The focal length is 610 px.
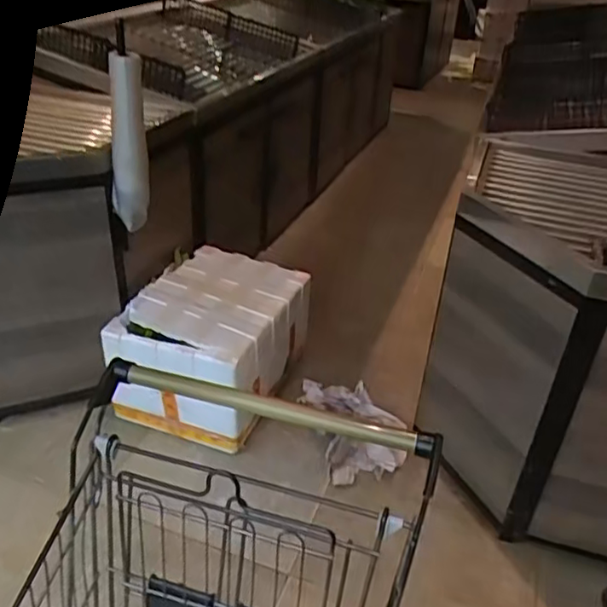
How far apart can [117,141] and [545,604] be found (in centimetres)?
170.6

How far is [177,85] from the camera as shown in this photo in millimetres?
2429

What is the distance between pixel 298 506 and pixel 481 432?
26.77 inches

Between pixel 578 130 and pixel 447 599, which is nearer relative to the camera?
pixel 447 599

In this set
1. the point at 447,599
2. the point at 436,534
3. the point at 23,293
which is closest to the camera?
the point at 447,599

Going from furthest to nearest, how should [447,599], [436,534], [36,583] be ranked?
[436,534], [447,599], [36,583]

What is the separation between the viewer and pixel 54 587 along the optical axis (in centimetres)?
75.7

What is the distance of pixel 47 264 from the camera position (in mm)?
1943

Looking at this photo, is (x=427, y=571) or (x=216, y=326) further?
(x=216, y=326)

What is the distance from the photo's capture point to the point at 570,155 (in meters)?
2.000

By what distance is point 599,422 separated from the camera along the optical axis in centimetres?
144.5

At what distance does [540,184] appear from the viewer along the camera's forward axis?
6.361 feet

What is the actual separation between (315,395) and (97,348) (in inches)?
30.64

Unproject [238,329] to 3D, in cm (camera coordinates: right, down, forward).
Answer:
(-21.2, 8.5, 198.6)

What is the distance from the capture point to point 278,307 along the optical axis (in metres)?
2.137

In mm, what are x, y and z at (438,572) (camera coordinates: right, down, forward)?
(366, 728, 1653)

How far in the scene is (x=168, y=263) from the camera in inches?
91.49

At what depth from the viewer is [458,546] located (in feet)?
5.656

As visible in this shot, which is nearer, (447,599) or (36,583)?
(36,583)

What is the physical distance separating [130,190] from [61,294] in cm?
43.9

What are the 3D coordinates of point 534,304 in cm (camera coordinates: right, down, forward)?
(53.7, 0.3, 142.2)

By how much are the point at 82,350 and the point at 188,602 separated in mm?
1430

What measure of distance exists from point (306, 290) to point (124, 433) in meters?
0.824
